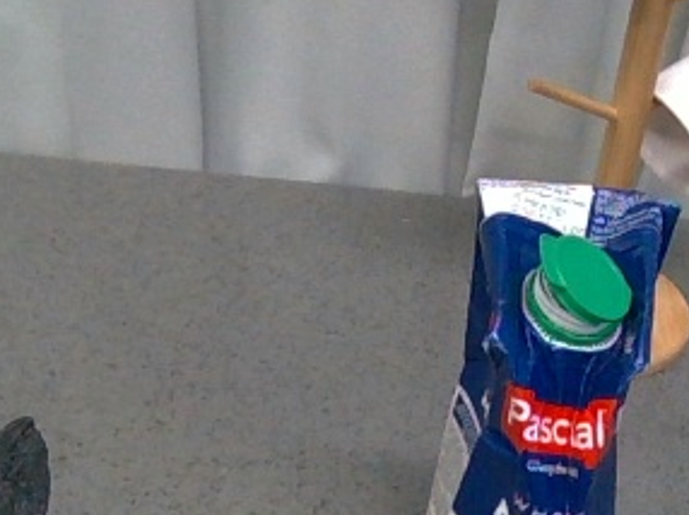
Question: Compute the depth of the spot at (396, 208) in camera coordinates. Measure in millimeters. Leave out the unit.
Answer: 704

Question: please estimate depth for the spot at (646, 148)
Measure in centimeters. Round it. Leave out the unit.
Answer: 55

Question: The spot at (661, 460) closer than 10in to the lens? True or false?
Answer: False

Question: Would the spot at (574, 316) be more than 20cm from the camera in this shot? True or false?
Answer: True

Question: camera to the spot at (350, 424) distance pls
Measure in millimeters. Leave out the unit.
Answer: 509

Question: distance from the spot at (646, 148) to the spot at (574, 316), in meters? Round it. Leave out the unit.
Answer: 0.30

